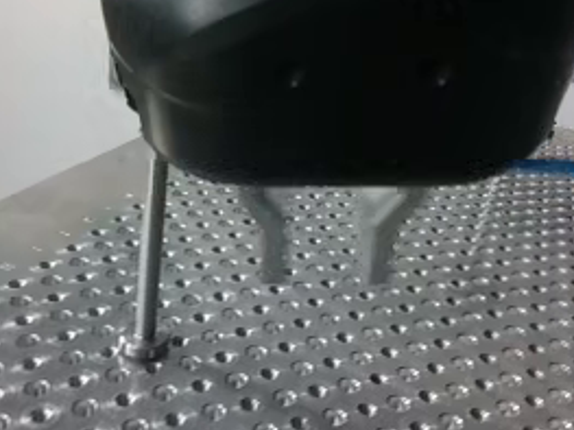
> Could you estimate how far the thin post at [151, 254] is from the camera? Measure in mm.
242 millimetres
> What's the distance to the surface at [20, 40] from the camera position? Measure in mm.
1375 millimetres
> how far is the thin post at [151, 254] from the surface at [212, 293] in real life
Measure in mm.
71 millimetres
